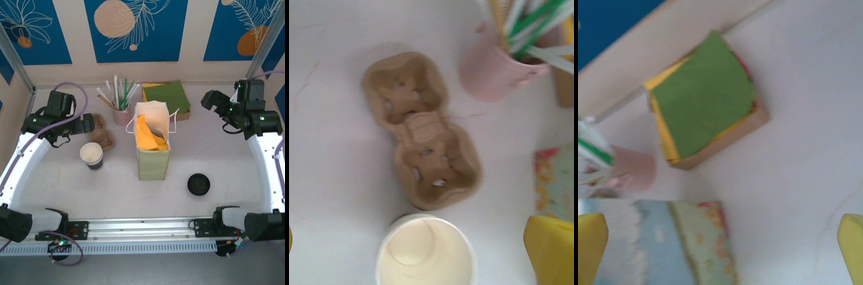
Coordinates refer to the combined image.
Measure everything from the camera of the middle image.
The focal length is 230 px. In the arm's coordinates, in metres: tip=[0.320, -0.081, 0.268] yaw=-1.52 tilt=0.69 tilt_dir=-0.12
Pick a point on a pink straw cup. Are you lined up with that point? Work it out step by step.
Pink straw cup: pixel (491, 74)
Spot straight below the gripper: (383, 206)
Offset right in the image ≈ 0.135 m
Offset up in the image ≈ 0.166 m
Image right, in the arm's axes = (cos(yaw), sin(yaw)) = (cos(-1.52), sin(-1.52)) = (0.051, -0.999)
Image up, in the arm's axes = (-sin(yaw), cos(yaw)) = (0.999, 0.051)
Move = offset right * image right + offset up * image up = 0.135 * (0.051, -0.999) + 0.166 * (0.999, 0.051) = (0.173, -0.126) m
Goal = tip + move = (0.320, -0.081) + (0.173, -0.126) = (0.493, -0.207) m
Length of the move = sqrt(0.173^2 + (-0.126)^2) = 0.214 m
Lined up (within 0.02 m)? 0.214 >= 0.02, so no
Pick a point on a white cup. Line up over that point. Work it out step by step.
White cup: pixel (425, 252)
Spot straight below the gripper: (383, 206)
Offset right in the image ≈ 0.054 m
Offset up in the image ≈ -0.059 m
Image right, in the arm's axes = (cos(yaw), sin(yaw)) = (cos(-1.52), sin(-1.52)) = (0.051, -0.999)
Image up, in the arm's axes = (-sin(yaw), cos(yaw)) = (0.999, 0.051)
Move = offset right * image right + offset up * image up = 0.054 * (0.051, -0.999) + (-0.059) * (0.999, 0.051) = (-0.056, -0.057) m
Goal = tip + move = (0.320, -0.081) + (-0.056, -0.057) = (0.264, -0.138) m
Length of the move = sqrt((-0.056)^2 + (-0.057)^2) = 0.080 m
Lined up before moving (within 0.02 m)? 0.080 >= 0.02, so no
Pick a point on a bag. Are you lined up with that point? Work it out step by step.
Bag: pixel (563, 178)
Spot straight below the gripper: (383, 206)
Offset right in the image ≈ 0.228 m
Offset up in the image ≈ 0.033 m
Image right, in the arm's axes = (cos(yaw), sin(yaw)) = (cos(-1.52), sin(-1.52)) = (0.051, -0.999)
Image up, in the arm's axes = (-sin(yaw), cos(yaw)) = (0.999, 0.051)
Move = offset right * image right + offset up * image up = 0.228 * (0.051, -0.999) + 0.033 * (0.999, 0.051) = (0.045, -0.226) m
Goal = tip + move = (0.320, -0.081) + (0.045, -0.226) = (0.365, -0.307) m
Length of the move = sqrt(0.045^2 + (-0.226)^2) = 0.230 m
Lined up (within 0.02 m)? 0.230 >= 0.02, so no
